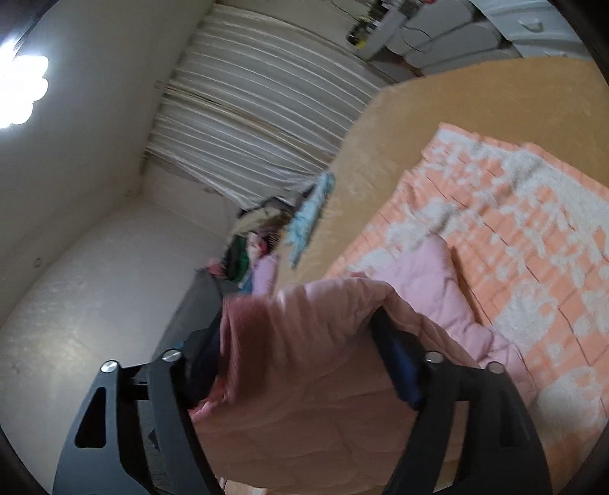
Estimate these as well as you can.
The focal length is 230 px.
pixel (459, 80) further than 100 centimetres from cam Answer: no
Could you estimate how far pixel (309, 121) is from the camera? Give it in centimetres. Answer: 231.0 centimetres
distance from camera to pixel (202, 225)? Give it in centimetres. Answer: 314.2 centimetres
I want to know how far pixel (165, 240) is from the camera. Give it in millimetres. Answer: 2581 millimetres
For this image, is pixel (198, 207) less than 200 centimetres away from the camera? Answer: no
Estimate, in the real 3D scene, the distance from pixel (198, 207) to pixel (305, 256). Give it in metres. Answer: 2.502 metres
